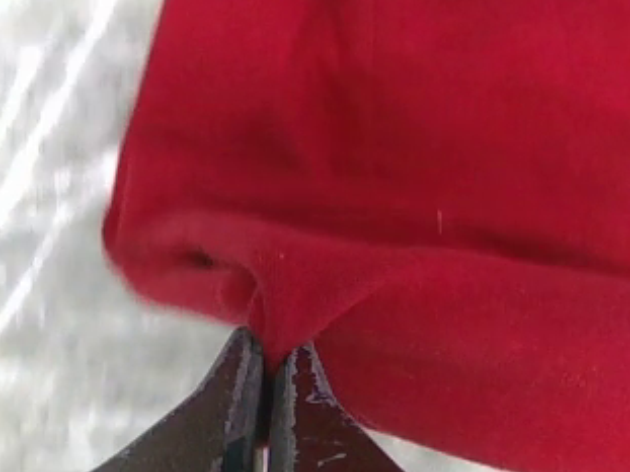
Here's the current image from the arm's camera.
the depth at point <112, 394>, in inches? A rough figure will do. Tell me briefly. Answer: Estimated at 12 in.
the depth at point <41, 189>, in inches? A rough figure will do. Tell me briefly. Answer: Estimated at 11 in.
the depth at point <452, 389>, in inches? A rough figure will do. Tell me briefly. Answer: Estimated at 7 in.
the depth at point <110, 264>, in inches? A rough figure will do. Tell me briefly. Answer: Estimated at 11 in.
the depth at point <124, 201>, in inches? A rough figure will do. Tell me briefly. Answer: Estimated at 11 in.
the depth at point <294, 29>, in inches? A rough figure will do. Tell me briefly. Answer: Estimated at 11 in.
